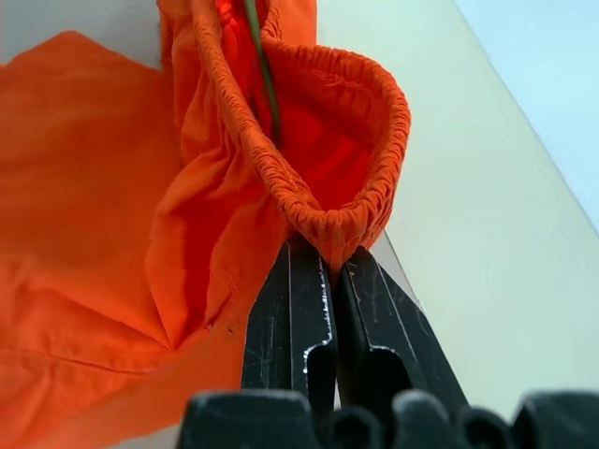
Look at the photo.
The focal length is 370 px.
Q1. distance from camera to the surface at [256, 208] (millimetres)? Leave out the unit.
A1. 119

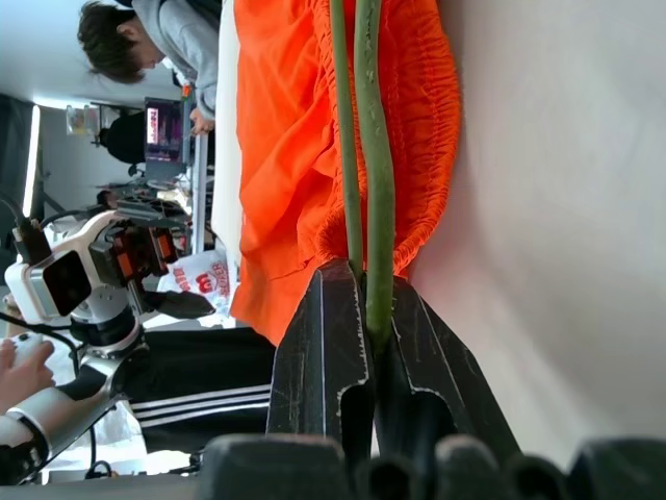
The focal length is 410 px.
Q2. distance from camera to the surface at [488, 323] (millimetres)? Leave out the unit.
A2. 139

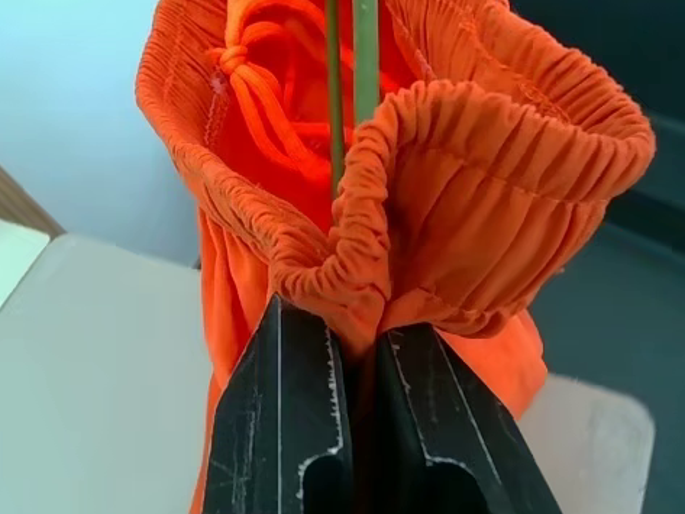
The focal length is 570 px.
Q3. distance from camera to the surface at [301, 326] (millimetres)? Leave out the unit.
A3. 69

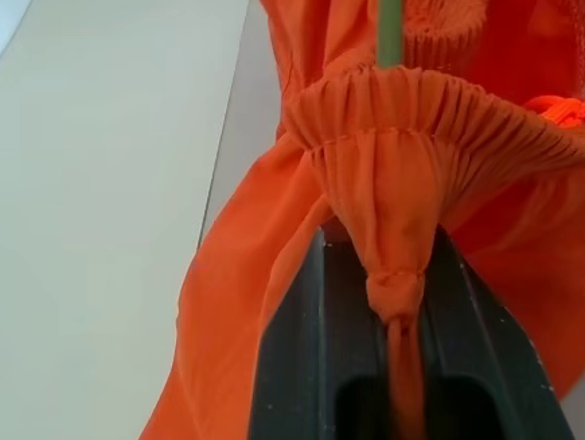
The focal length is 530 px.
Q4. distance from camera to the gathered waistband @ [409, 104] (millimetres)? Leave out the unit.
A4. 65

